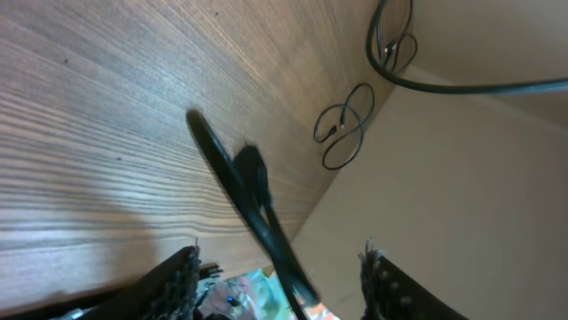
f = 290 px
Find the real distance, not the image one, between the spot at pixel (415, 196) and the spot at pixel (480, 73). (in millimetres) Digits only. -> 362
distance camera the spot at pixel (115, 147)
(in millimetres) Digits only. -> 282
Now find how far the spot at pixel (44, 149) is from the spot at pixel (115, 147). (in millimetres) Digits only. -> 57
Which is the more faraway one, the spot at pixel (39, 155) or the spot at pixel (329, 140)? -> spot at pixel (329, 140)
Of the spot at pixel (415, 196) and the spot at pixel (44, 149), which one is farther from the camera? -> spot at pixel (415, 196)
